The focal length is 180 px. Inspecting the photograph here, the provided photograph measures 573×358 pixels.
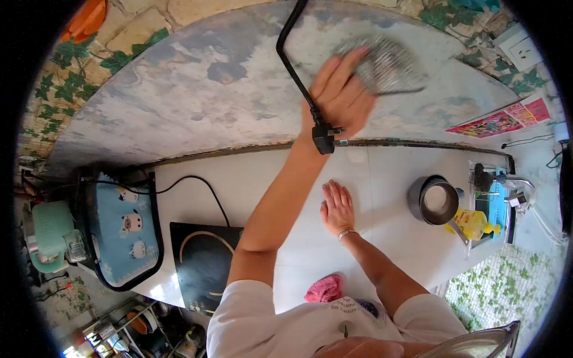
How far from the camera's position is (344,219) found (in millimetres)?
513

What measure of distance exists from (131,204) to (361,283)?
853 mm

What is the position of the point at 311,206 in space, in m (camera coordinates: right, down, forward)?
(0.067, 0.063, 0.699)

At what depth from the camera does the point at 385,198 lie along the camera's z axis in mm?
549

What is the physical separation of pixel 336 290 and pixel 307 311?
12.52 inches

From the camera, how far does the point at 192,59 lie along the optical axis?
4.76 inches

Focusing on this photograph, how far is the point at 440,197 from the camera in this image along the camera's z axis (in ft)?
1.490

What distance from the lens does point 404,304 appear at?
0.681 feet

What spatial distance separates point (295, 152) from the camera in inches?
10.59

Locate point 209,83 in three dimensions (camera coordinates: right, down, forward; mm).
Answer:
(-98, -124, 171)

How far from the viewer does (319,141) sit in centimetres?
20.4

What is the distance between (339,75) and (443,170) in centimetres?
63.3

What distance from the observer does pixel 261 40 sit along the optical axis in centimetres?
11.9

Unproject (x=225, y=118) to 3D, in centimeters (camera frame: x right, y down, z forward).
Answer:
(-11.9, -12.5, 28.8)

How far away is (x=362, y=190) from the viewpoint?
542 mm
